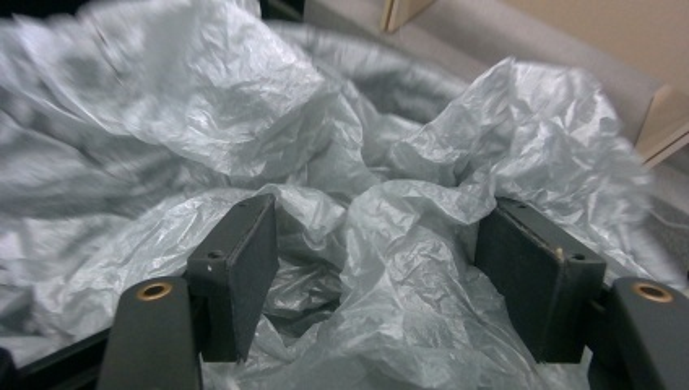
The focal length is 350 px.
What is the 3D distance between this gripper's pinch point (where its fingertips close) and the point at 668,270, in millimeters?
1491

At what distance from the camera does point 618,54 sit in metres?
1.186

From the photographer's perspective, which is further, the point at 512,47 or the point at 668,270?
the point at 512,47

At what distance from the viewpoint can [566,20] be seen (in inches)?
47.60

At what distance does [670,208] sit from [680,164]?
258 mm

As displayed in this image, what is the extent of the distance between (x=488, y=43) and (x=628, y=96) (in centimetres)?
68.6

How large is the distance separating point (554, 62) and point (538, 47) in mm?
115

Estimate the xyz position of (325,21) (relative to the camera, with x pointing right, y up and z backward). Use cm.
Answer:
(-8.5, 80.8, -164.1)

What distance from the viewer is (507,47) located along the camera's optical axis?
170.9cm

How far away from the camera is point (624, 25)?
3.683 ft

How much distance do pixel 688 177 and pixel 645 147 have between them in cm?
21.3

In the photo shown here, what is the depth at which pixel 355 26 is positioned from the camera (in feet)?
5.399

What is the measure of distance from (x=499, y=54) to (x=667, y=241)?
1022 millimetres

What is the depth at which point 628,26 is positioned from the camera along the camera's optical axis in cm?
111.9

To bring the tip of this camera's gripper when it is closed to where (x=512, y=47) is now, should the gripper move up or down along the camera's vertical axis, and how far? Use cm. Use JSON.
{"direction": "up", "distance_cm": 72.8}

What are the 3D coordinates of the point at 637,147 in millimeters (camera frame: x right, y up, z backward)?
(1197, 197, -1429)

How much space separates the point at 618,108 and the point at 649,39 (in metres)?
0.551

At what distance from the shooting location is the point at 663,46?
43.33 inches

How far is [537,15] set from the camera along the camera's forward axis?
1255 mm

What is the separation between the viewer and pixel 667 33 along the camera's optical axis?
1.077 meters

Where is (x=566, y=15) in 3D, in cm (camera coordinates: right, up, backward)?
(76.0, 61.6, -120.0)
